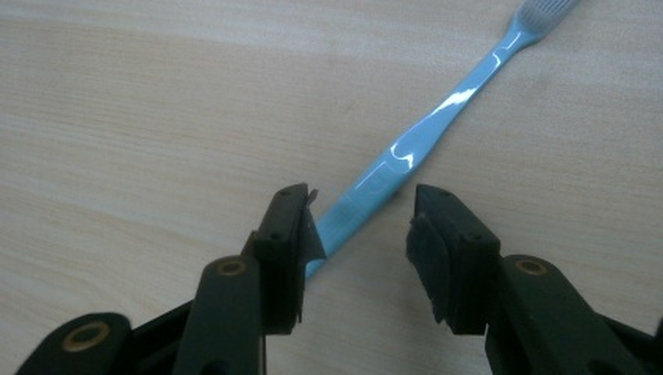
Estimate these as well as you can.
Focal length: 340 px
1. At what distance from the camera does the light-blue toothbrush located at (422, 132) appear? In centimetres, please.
11.2 cm
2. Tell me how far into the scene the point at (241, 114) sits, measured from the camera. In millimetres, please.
131 mm
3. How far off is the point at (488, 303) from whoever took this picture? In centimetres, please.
7.2 cm
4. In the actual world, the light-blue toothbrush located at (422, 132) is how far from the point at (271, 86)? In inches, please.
2.3 in
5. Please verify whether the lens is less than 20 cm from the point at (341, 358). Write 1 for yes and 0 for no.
1
